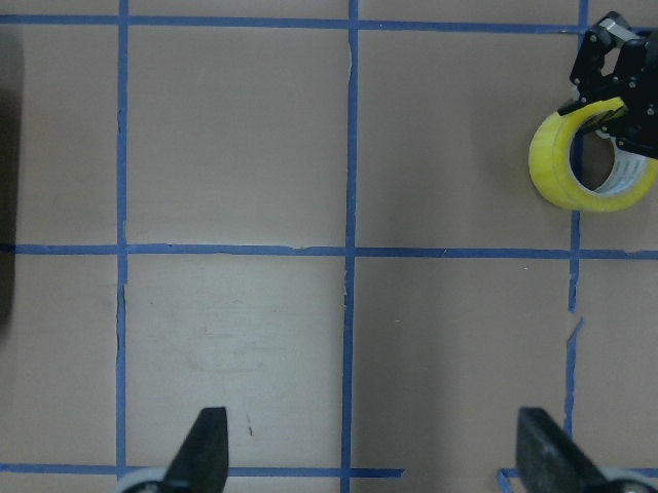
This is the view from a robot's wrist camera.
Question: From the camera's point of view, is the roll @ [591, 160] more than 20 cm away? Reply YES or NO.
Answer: YES

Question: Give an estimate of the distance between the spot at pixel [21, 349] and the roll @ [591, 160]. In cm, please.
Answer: Best guess: 64.1 cm.

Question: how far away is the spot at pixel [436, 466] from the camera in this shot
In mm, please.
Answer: I'd estimate 516 mm.

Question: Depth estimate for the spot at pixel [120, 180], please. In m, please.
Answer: Depth: 0.500 m.

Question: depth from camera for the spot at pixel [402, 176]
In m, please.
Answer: Depth: 0.505 m.

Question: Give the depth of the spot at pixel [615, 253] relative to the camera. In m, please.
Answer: Estimated at 0.511 m.

